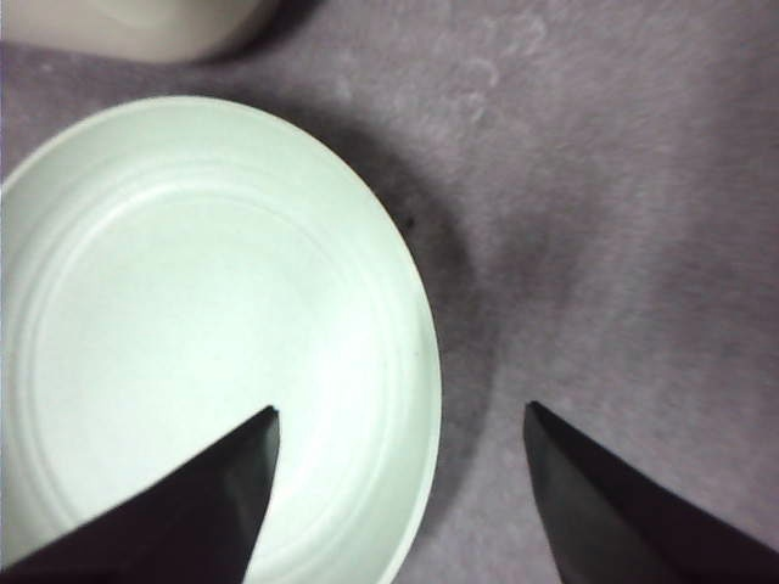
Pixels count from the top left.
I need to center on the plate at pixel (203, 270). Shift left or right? left
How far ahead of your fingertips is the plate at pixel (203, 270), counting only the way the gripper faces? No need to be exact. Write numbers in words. four inches
